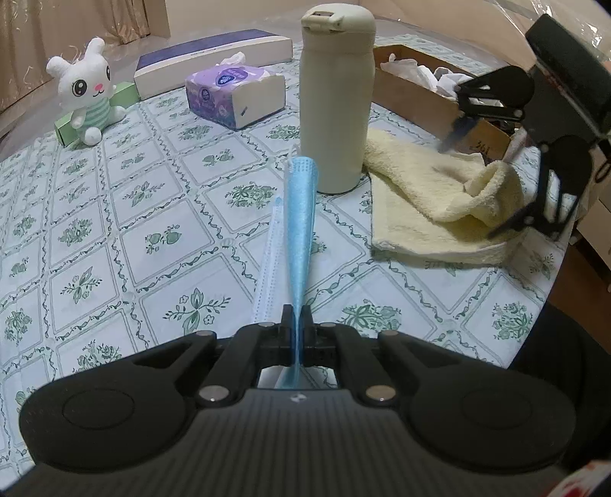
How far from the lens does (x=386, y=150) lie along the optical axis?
293 mm

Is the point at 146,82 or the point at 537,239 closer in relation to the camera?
the point at 537,239

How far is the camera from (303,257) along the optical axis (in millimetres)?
156

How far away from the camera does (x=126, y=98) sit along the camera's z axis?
458mm

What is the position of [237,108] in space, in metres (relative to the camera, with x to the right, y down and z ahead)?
(-0.079, -0.178, 0.344)

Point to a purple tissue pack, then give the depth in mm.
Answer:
[237, 92], 328 mm

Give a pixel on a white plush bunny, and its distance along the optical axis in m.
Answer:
[90,96], 0.334 m

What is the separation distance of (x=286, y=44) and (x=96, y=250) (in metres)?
0.57

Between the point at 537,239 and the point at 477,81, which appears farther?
the point at 537,239

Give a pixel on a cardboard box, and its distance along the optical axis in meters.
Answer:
(420,99), 0.346 meters

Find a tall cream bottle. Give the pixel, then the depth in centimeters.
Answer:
[336, 96], 21.1 centimeters

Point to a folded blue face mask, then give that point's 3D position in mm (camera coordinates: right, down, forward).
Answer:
(302, 214), at (3, -16, 165)

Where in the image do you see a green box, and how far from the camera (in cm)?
[126, 94], 45.2 cm

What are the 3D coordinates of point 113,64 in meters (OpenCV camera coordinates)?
(-0.735, -0.712, 0.797)

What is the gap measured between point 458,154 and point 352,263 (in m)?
0.21

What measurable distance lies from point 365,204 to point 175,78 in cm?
48.7

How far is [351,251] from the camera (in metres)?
0.24

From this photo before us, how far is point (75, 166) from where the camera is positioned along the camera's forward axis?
344 mm

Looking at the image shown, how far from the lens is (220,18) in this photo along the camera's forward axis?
104.0 cm

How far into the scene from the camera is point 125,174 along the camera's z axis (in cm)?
31.7

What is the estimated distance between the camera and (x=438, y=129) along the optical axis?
1.150 ft

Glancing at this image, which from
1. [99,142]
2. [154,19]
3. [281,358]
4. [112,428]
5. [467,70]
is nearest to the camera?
[112,428]

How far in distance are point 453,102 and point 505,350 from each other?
30.5 cm
